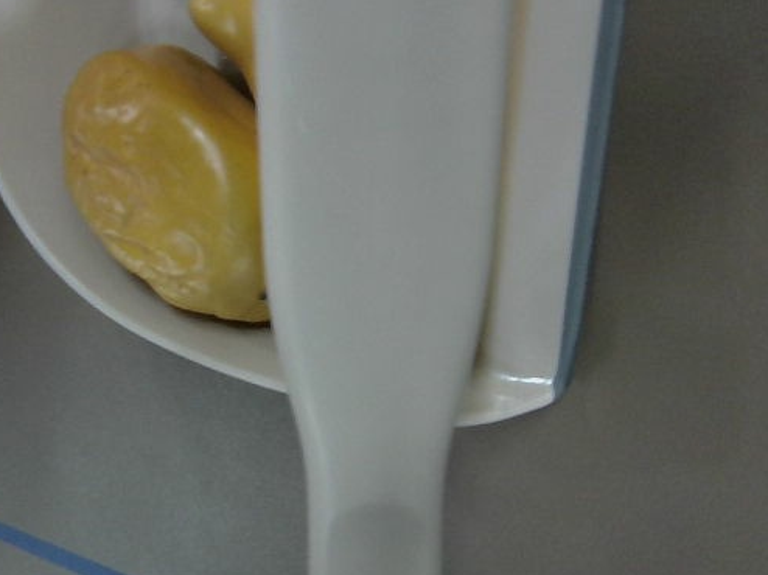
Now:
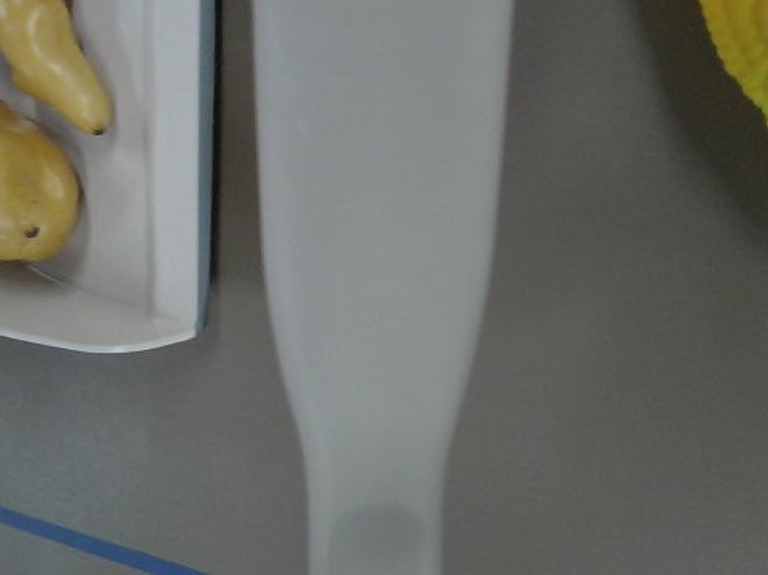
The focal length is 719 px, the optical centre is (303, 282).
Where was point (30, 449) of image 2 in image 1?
[261, 538]
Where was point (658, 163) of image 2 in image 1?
out of view
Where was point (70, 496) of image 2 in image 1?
out of view
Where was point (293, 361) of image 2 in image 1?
moved
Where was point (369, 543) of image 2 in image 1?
moved
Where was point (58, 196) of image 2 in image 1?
hidden
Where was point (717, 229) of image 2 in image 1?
out of view
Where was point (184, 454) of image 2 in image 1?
[535, 568]
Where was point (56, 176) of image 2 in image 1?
hidden
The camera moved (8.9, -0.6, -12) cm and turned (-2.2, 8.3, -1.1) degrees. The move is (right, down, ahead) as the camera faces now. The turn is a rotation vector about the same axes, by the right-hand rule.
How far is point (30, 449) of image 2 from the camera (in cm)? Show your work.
Match in image 1: (261, 538)
Lens distortion: small
Corrected for the turn = (261, 538) rotated by (2.2, -8.3, 1.1) degrees = (151, 510)
Parallax in x = 151 - 30 = 121 px
Pixels from centre = 151 - 303 = -152 px
Depth = (focal length * move right - pixels from centre * move ahead) / parallax = (719 * 8.9 - (-152) * (-12)) / 121 = (6399.1 - 1824) / 121 = 4575.1 / 121 = 37.8 cm
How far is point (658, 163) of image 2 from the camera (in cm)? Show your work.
Match in image 1: out of view, so can't triangulate
Estimated depth ~ 22.4 cm
